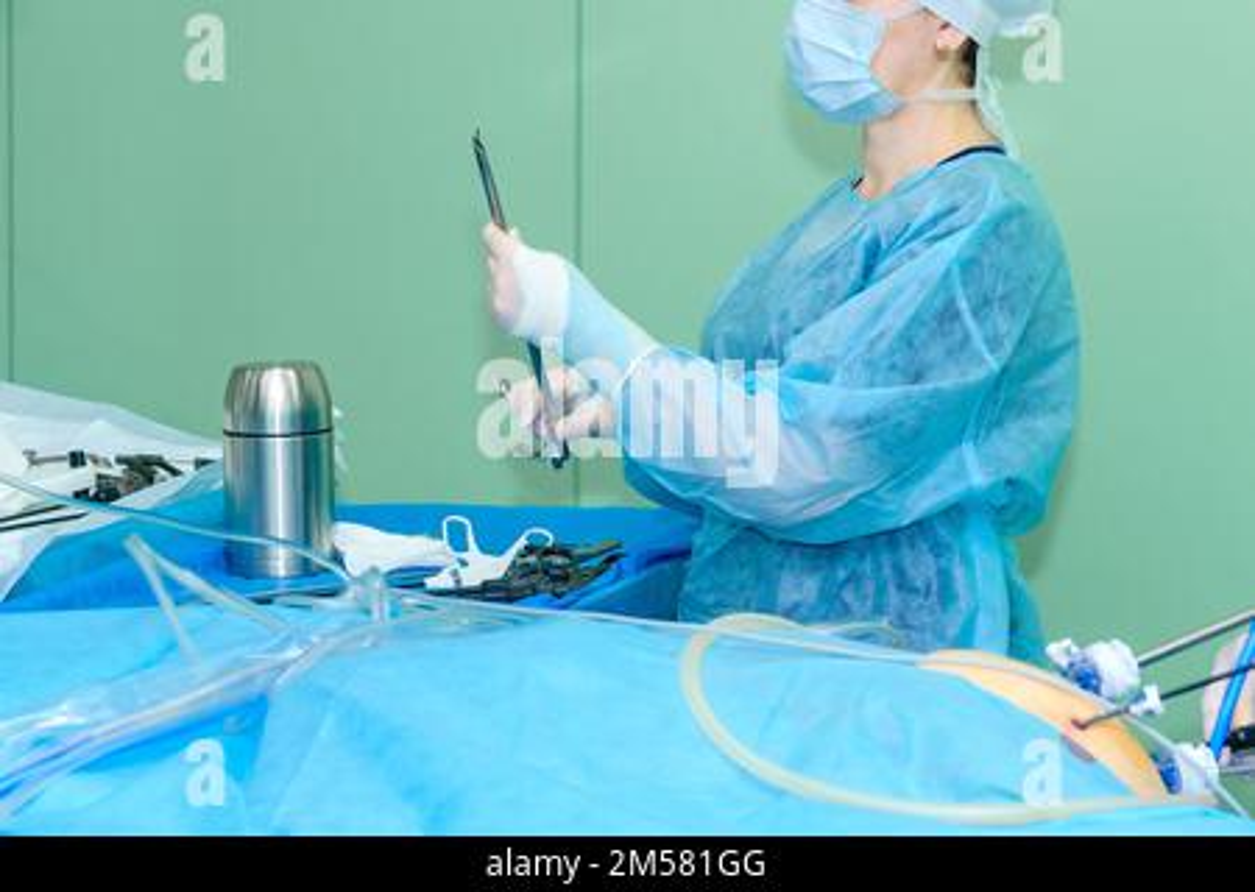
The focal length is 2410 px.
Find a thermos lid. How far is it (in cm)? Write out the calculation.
Location: (277, 400)
Opposite edges: (224, 402), (330, 397)
Span in pixels = √((330 − 224)² + (402 − 397)²) = 106 px
Real span ≈ 11.7 cm
Depth = focal length × real span / span in pixels = 2410 × 11.7 / 106 = 266.0 cm
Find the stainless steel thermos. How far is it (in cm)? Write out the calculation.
Location: (277, 466)
Opposite edges: (277, 578), (280, 363)
Span in pixels = √((280 − 277)² + (578 − 363)²) = 215 px
Real span ≈ 23.8 cm
Depth = focal length × real span / span in pixels = 2410 × 23.8 / 215 = 266.8 cm
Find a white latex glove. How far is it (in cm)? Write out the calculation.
Location: (525, 288)
Opposite edges: (492, 224), (553, 338)
Span in pixels = √((553 − 492)² + (338 − 224)²) = 129 px
Real span ≈ 14.1 cm
Depth = focal length × real span / span in pixels = 2410 × 14.1 / 129 = 263.4 cm
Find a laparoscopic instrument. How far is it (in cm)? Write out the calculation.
Location: (534, 349)
Opposite edges: (475, 132), (561, 466)
Span in pixels = √((561 − 475)² + (466 − 132)²) = 345 px
Real span ≈ 40.7 cm
Depth = focal length × real span / span in pixels = 2410 × 40.7 / 345 = 284.3 cm
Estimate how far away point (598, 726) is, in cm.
190.9
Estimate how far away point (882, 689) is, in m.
1.939
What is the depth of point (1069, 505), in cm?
357.1
